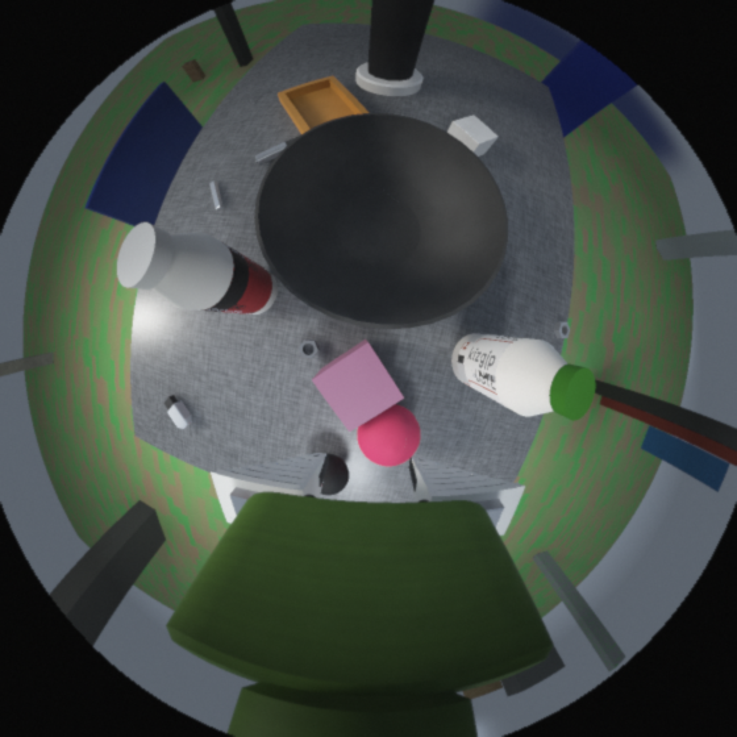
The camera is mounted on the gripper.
the plug at (178, 412) camera depth: 0.211 m
3D dist the nut at (303, 352) to the bowl at (382, 221): 0.144 m
real distance the bottle at (524, 375) to the plug at (178, 412): 0.321 m
